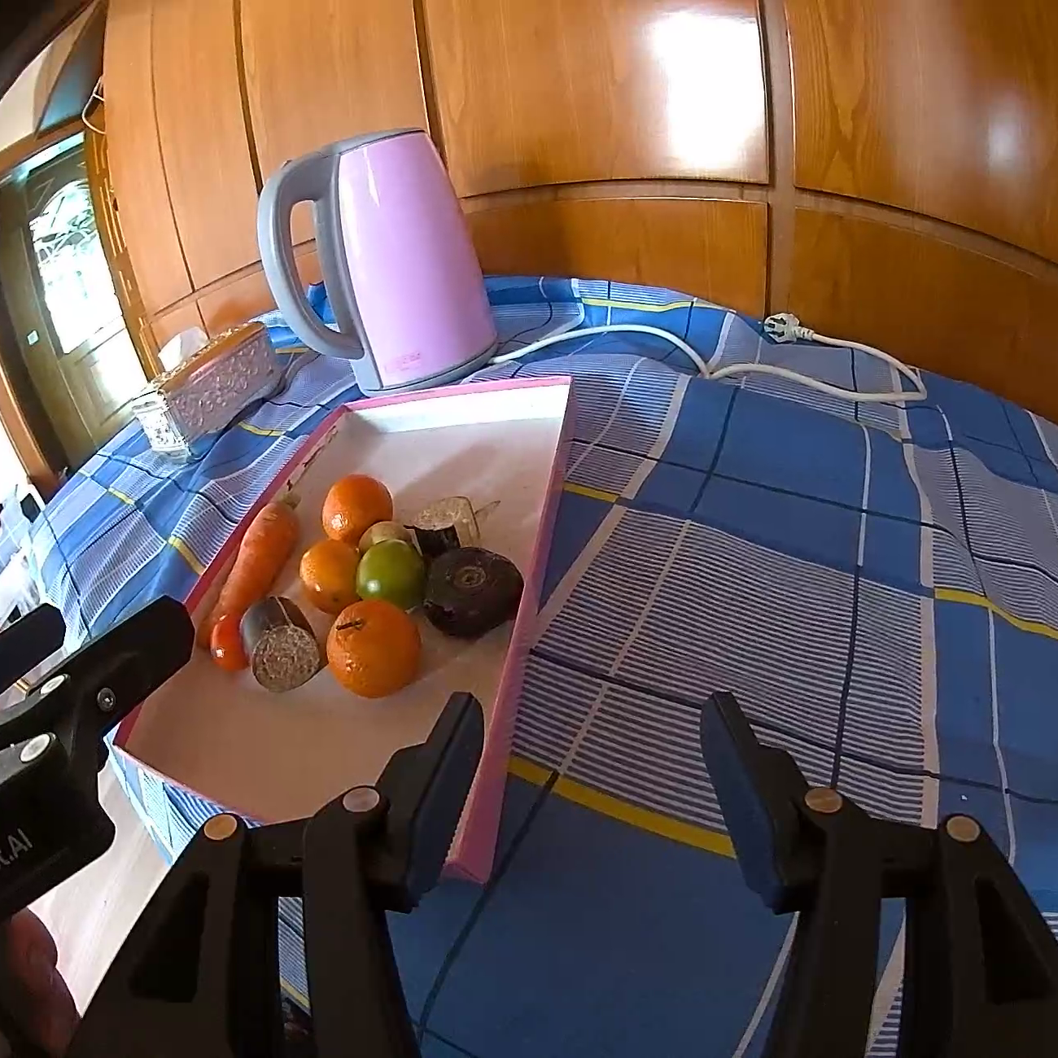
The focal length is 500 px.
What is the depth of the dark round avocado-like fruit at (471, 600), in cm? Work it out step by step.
Real size ≈ 3.8 cm
Endpoints: (464, 638), (482, 548)
Size in pixels = √((482 - 464)² + (638 - 548)²) = 92 px
Depth = focal length · real size / size in pixels = 500 · 3.8 / 92 = 20.7 cm
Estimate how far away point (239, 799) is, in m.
0.153
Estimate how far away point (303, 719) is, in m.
0.181
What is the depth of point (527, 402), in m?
0.323
